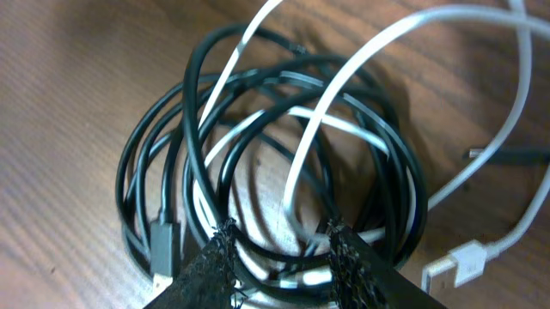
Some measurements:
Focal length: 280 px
Is the distance from the camera to the spot at (x=21, y=260) smaller than the distance from the camera to the spot at (x=330, y=199)?

No

What's the straight distance from the spot at (x=327, y=173) over to the spot at (x=313, y=39) (cm)? No need to be exact.

7 cm

I need to know which is nearer the camera, the spot at (x=387, y=192) or the spot at (x=313, y=39).

The spot at (x=387, y=192)

How far is the spot at (x=368, y=169) from where the picture was taken (cm)? No need to be exact.

13 cm

depth from camera for the spot at (x=536, y=95)
Measure in cm. No need to be exact.

12 cm

Determine whether the spot at (x=327, y=173) is positioned at a distance of less than 7 cm from the camera.

No

